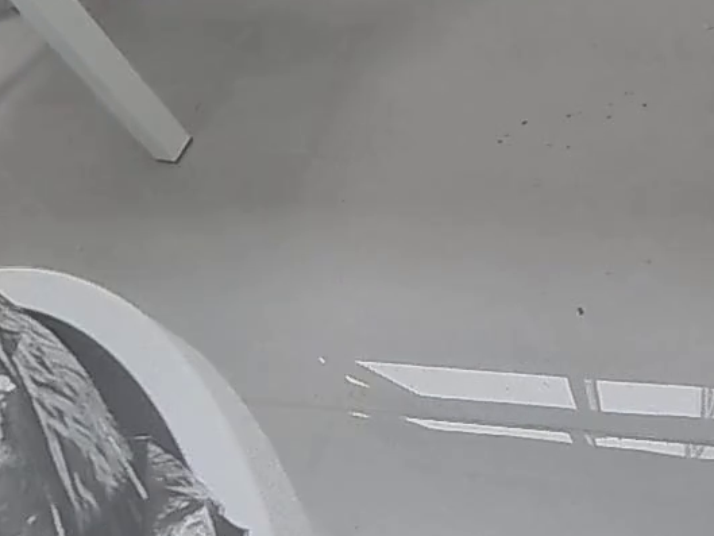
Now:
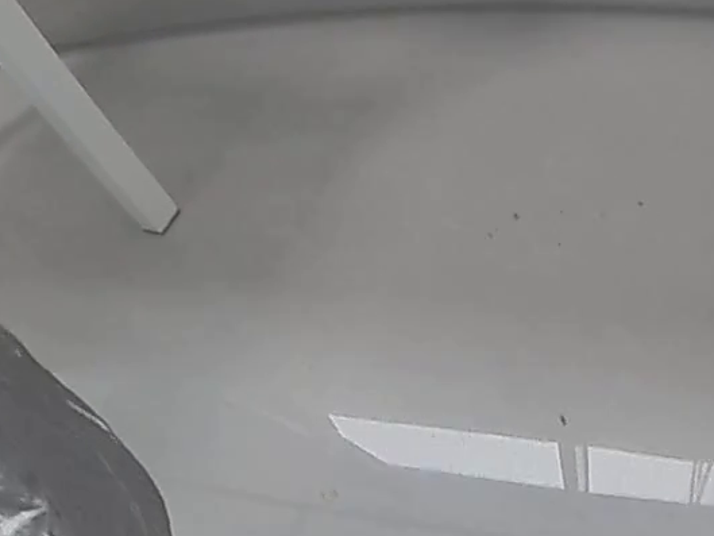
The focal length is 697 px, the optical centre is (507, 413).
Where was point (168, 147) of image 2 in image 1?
[176, 82]
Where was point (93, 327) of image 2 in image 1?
[115, 257]
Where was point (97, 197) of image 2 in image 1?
[109, 135]
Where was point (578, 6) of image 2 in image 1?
out of view
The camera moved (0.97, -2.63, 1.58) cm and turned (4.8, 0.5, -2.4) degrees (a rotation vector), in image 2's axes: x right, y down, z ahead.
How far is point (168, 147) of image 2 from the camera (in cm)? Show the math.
Match in image 1: (176, 82)
Lens distortion: too large to triangulate
Estimated depth: about 54.5 cm
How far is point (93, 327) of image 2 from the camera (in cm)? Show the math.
Match in image 1: (115, 257)
Lens distortion: too large to triangulate
Estimated depth: about 46.7 cm
